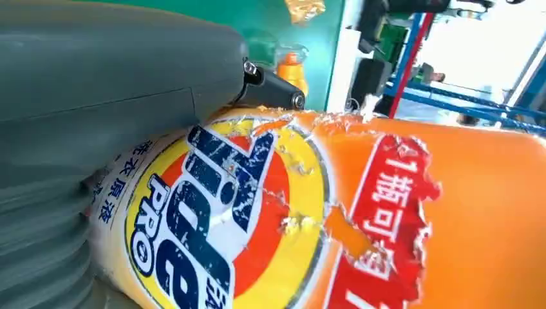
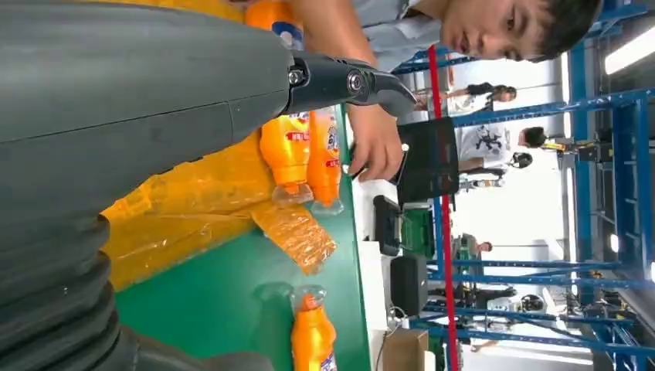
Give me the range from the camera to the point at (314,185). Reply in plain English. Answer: The point at (314,185) has a depth from the camera of 59.8 centimeters.
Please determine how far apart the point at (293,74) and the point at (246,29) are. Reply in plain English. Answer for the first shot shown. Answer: The vector from the point at (293,74) to the point at (246,29) has a length of 11.8 centimeters.
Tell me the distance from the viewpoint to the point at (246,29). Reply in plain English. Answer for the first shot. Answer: The camera sees the point at (246,29) at a depth of 42.8 centimeters.
